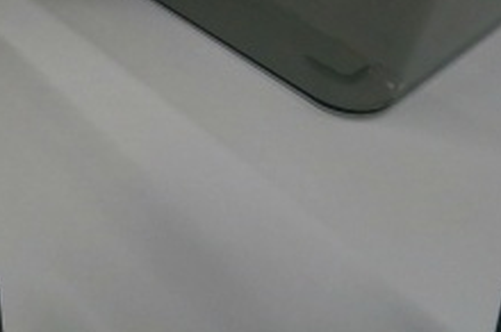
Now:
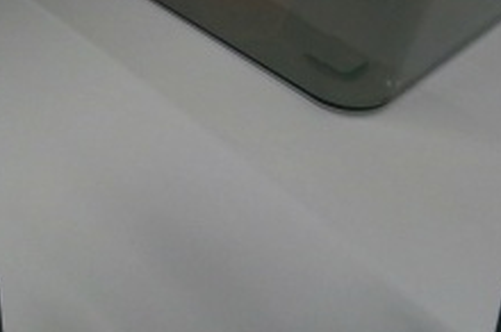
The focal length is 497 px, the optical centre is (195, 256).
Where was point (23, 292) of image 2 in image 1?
[21, 294]
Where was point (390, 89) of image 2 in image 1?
[392, 92]
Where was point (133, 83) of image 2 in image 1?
[134, 84]
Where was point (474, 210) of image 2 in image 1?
[477, 214]
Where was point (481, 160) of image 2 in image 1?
[484, 163]
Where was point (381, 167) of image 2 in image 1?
[383, 170]
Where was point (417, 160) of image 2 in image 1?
[420, 163]
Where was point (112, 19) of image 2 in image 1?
[113, 20]
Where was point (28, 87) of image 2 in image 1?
[28, 88]
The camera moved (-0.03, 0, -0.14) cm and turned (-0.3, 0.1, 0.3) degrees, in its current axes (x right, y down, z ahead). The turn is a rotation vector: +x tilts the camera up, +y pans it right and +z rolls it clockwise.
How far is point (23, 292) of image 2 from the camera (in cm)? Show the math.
Same point in image 1: (21, 294)
Lens distortion: small
Without the rotation = (21, 294) rotated by (0.3, -0.1, -0.3) degrees = (20, 292)
Shift in x = 20 − 23 = -3 px, too small to triangulate
Estimated depth ≈ 13.9 cm
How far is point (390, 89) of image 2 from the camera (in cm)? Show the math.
Same point in image 1: (392, 92)
Lens distortion: small
Without the rotation = (392, 92) rotated by (0.3, -0.1, -0.3) degrees = (390, 88)
Shift in y = 88 − 89 = -1 px, too small to triangulate
Estimated depth ≈ 19.3 cm
